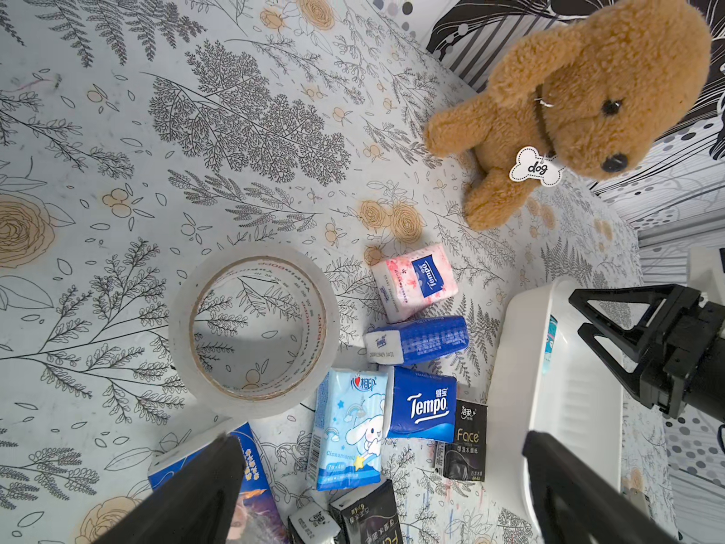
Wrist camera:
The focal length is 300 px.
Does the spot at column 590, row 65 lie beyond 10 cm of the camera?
Yes.

